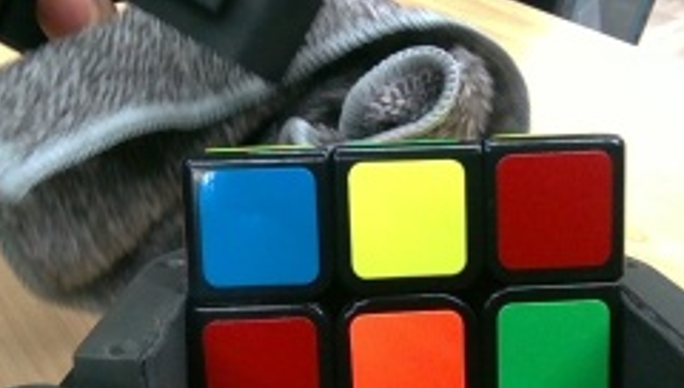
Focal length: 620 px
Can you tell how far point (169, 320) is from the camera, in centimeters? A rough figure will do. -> 8 centimeters, roughly.
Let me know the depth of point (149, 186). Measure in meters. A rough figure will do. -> It's roughly 0.16 meters from the lens.
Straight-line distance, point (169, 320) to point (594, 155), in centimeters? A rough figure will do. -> About 6 centimeters.
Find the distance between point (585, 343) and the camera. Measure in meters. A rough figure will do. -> Somewhere near 0.08 meters.
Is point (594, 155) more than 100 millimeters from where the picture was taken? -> no
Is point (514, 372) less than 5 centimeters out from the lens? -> no
